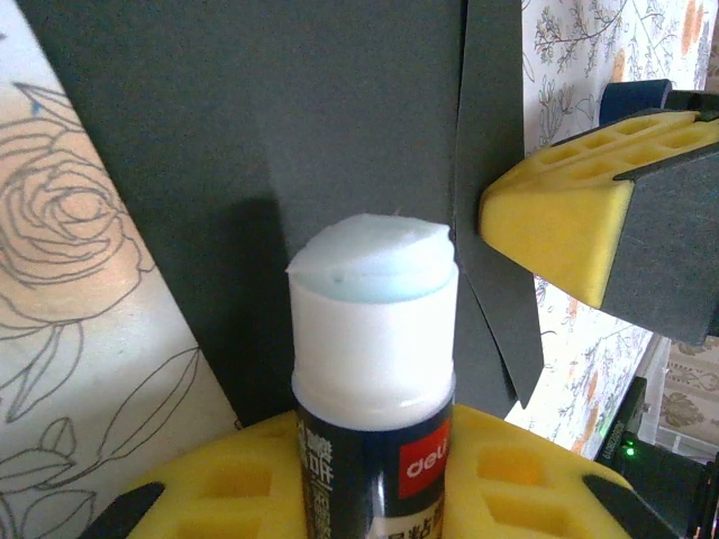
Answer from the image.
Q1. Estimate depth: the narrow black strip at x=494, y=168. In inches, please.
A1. 5.4

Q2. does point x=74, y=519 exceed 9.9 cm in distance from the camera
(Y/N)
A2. N

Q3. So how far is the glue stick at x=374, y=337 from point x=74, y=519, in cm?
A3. 5.3

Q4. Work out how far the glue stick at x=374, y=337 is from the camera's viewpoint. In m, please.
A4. 0.055

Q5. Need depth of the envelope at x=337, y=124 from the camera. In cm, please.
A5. 8.7

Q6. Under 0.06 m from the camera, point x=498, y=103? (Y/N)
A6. N

